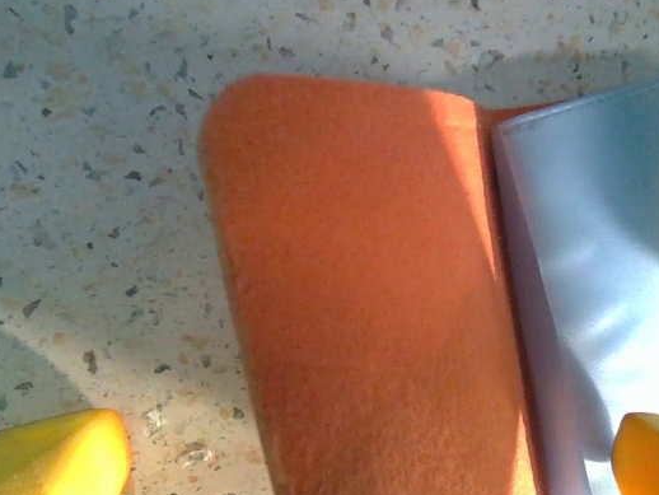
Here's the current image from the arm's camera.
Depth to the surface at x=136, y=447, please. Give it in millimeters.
About 97 millimeters
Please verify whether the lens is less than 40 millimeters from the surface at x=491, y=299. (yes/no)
No
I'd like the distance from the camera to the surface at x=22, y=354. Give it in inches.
About 3.7 inches
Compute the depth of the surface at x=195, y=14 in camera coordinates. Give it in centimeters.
About 9.4 centimeters
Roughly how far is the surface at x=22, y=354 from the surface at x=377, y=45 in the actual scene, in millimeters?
About 89 millimeters
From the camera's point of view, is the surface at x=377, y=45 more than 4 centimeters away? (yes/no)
Yes
